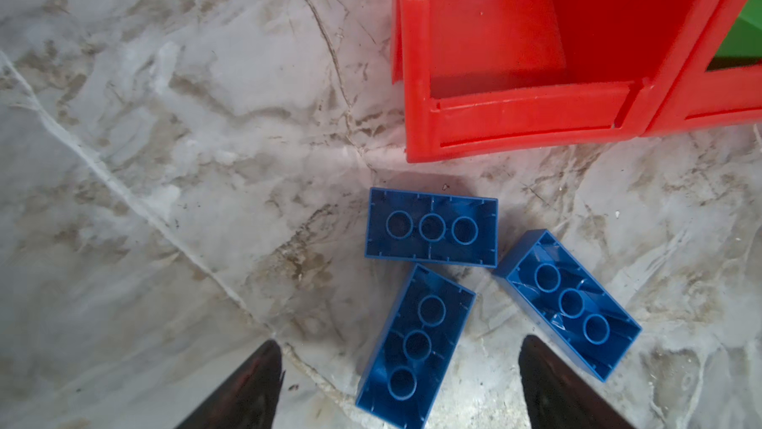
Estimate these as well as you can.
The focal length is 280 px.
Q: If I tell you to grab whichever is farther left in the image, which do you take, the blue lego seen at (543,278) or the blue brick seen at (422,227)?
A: the blue brick
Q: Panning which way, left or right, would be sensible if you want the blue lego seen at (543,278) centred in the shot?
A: right
